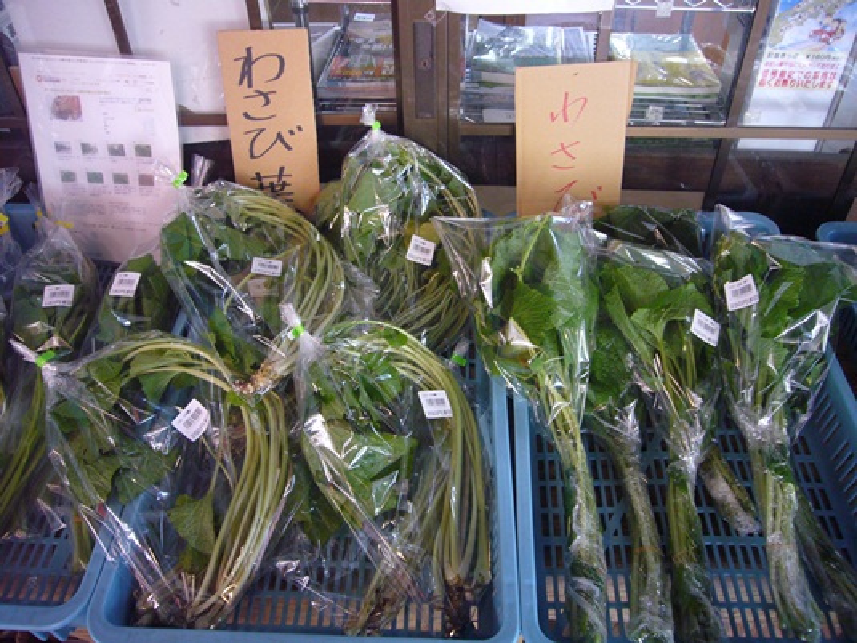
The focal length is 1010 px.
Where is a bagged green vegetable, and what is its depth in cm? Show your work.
Location: (543, 358)
Opposite edges: (511, 220), (601, 640)
Apparent span = √((601 - 511)² + (640 - 220)²) = 430 px
Real span ≈ 48.6 cm
Depth = focal length × real span / apparent span = 1010 × 48.6 / 430 = 114.2 cm
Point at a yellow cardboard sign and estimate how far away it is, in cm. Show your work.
Location: (271, 113)
Opposite edges: (257, 31), (289, 202)
Apparent span = √((289 - 257)² + (202 - 31)²) = 174 px
Real span ≈ 22.6 cm
Depth = focal length × real span / apparent span = 1010 × 22.6 / 174 = 131.2 cm
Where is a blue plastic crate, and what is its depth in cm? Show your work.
Location: (301, 610)
Opposite edges: (93, 638), (513, 529)
Apparent span = √((513 - 93)² + (638 - 529)²) = 434 px
Real span ≈ 47.3 cm
Depth = focal length × real span / apparent span = 1010 × 47.3 / 434 = 110.1 cm
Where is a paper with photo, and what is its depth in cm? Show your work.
Location: (103, 146)
Opposite edges: (80, 56), (128, 255)
Apparent span = √((128 - 80)² + (255 - 56)²) = 205 px
Real span ≈ 27.1 cm
Depth = focal length × real span / apparent span = 1010 × 27.1 / 205 = 133.5 cm
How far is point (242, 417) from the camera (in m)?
1.181
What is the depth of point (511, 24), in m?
1.340
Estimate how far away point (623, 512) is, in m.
1.179
